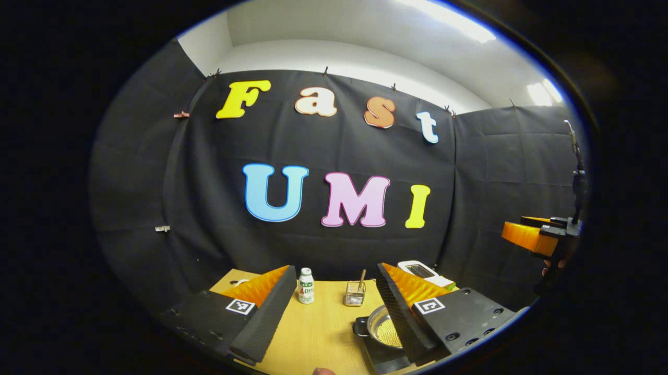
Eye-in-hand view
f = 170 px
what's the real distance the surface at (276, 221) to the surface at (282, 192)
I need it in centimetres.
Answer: It's about 16.5 cm.
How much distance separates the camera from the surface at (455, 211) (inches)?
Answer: Approximately 36.2 in.
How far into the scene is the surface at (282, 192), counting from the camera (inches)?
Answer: Somewhere near 31.2 in.
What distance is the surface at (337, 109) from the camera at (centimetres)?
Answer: About 83.1 cm.
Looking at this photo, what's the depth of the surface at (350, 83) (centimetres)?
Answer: About 85.0 cm.
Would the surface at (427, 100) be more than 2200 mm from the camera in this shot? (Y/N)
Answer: N
